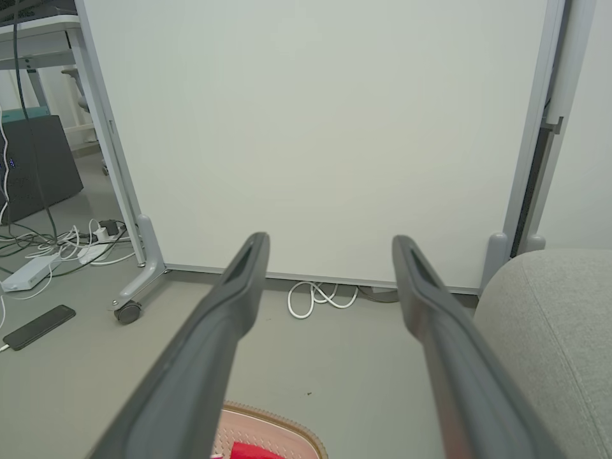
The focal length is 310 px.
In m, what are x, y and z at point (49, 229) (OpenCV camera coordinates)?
(-1.190, 0.002, 1.517)

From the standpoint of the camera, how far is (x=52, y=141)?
1.858 meters

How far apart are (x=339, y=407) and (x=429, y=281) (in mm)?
622

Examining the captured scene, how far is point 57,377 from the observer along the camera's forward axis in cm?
74.3

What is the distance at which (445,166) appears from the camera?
65.2 cm

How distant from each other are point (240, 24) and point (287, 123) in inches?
8.48

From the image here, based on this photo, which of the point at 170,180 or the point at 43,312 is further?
the point at 43,312

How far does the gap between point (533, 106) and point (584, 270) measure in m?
0.362

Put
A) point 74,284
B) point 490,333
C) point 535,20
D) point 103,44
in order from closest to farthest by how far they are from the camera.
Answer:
point 490,333 < point 535,20 < point 103,44 < point 74,284

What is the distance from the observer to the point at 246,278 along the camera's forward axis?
3.45 inches

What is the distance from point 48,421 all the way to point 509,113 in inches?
43.40

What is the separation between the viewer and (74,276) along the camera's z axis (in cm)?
113.5

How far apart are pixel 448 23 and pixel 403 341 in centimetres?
67.5

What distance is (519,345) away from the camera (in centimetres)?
33.1

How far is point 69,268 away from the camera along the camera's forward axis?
118.2 cm

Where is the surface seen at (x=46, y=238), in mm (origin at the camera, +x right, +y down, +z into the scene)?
(-1125, 40, 1417)

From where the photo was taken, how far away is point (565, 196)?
1.990ft

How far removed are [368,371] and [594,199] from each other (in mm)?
604

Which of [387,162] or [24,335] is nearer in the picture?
[387,162]

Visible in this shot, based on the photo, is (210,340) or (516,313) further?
(516,313)

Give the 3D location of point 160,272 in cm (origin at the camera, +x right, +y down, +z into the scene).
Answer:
(-44.5, 13.2, 99.4)

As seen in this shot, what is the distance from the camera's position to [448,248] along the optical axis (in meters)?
0.732

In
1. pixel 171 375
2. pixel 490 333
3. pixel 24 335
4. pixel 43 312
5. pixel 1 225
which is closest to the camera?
pixel 171 375
